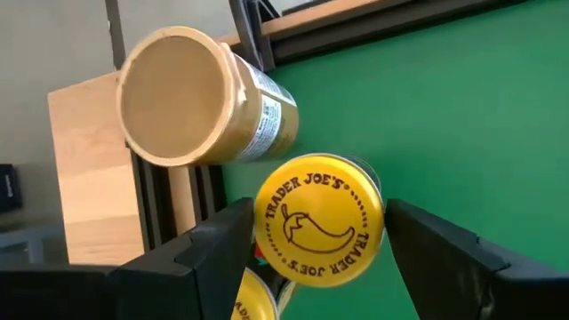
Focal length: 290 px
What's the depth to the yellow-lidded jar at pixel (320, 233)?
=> 0.099 meters
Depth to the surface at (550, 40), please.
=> 0.172 meters
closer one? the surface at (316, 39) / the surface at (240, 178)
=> The surface at (316, 39)
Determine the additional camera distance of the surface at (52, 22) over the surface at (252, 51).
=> 1.228 meters
